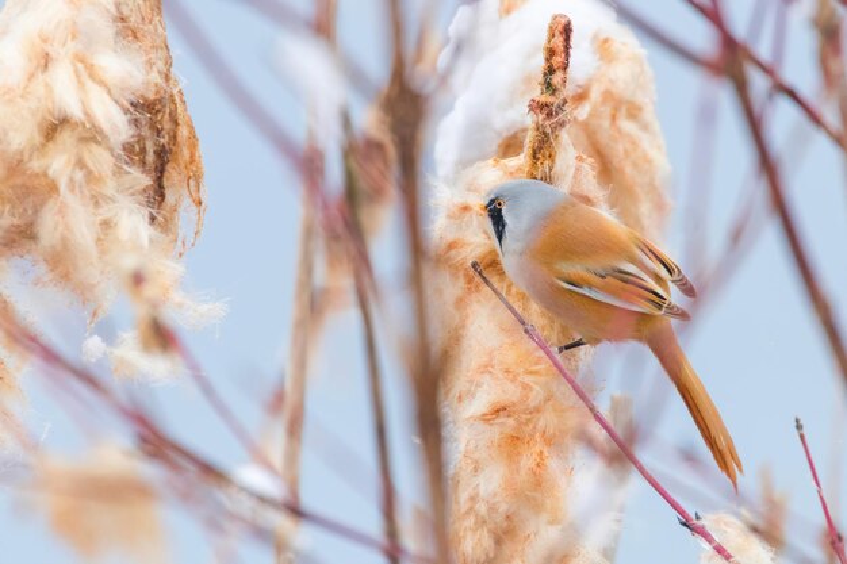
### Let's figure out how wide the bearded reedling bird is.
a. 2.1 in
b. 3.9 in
a

